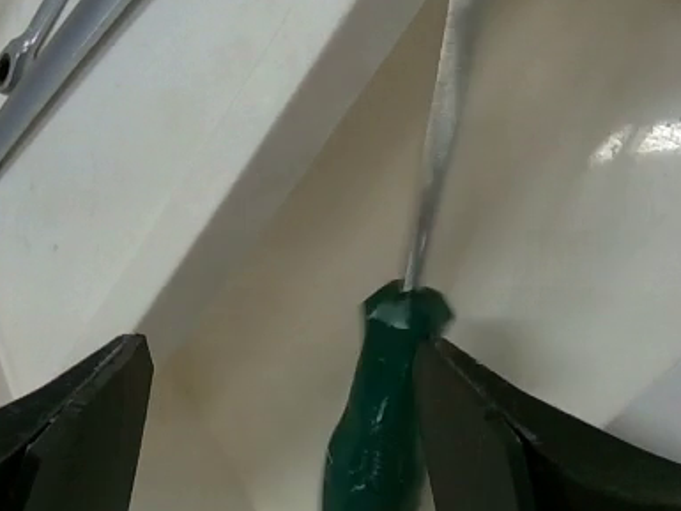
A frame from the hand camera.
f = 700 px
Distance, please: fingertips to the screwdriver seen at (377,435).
6.4 cm away.
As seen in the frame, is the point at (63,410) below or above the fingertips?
In the frame, the point at (63,410) is below the fingertips.
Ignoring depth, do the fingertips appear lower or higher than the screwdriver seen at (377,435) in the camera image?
In the camera image, the fingertips appear higher than the screwdriver seen at (377,435).
